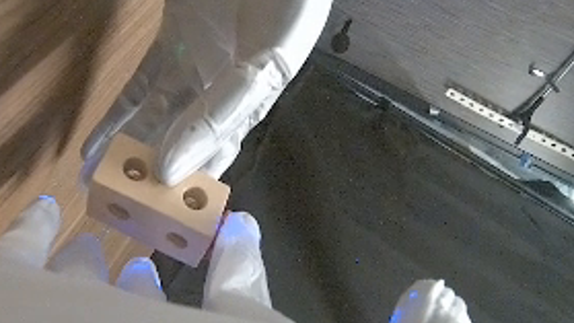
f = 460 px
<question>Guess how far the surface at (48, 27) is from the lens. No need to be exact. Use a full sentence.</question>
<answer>The distance between the camera and the surface at (48, 27) comes out to 24 centimeters.</answer>
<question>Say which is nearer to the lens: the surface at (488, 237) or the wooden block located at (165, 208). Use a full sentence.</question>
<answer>Of the surface at (488, 237) and the wooden block located at (165, 208), the shallower in depth is the wooden block located at (165, 208).</answer>
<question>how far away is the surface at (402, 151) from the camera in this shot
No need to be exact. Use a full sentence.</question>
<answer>The photo places the surface at (402, 151) at a depth of 117 centimeters.</answer>
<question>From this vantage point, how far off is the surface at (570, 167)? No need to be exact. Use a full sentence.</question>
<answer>The surface at (570, 167) is at a depth of 239 centimeters.</answer>
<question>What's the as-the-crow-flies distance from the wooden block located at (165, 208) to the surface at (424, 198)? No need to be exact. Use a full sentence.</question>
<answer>The distance from the wooden block located at (165, 208) to the surface at (424, 198) is 94 centimeters.</answer>
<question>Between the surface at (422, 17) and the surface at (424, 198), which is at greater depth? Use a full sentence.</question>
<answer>Of the surface at (422, 17) and the surface at (424, 198), the more remote from the camera is the surface at (422, 17).</answer>
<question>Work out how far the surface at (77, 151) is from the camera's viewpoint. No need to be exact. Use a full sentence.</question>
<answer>The distance between the lens and the surface at (77, 151) is 33 centimeters.</answer>
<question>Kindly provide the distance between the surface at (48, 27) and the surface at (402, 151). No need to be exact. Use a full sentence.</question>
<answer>Measured in 3D, the distance from the surface at (48, 27) to the surface at (402, 151) is 101 centimeters.</answer>
